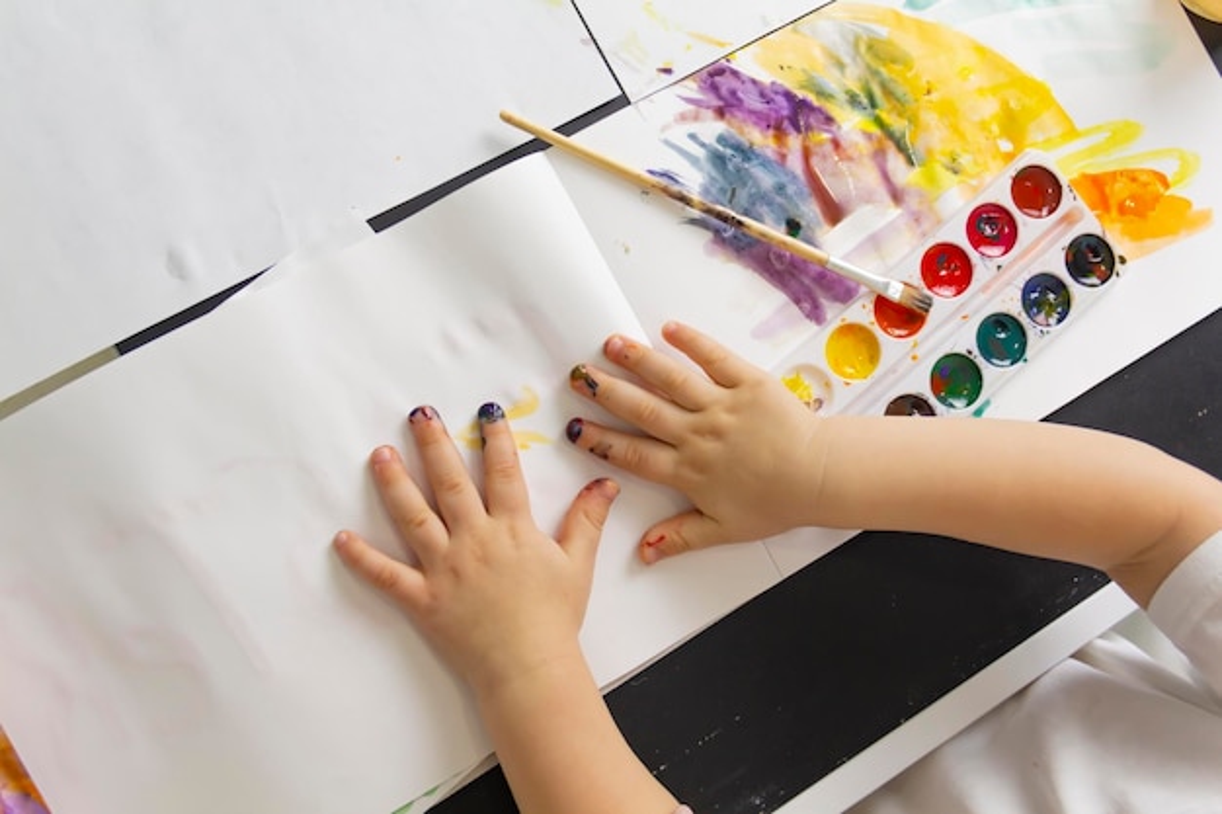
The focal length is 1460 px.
The span of the paintbrush at column 734, row 221 along its longest direction is eighteen centimetres.
The watercolor paint set at column 973, row 309 has a width of six centimetres.
The vector from the paintbrush at column 734, row 221 to the watercolor paint set at column 973, row 309 has a length of ten centimetres.
Looking through the camera, the paintbrush at column 734, row 221 is about fifty-five centimetres away.
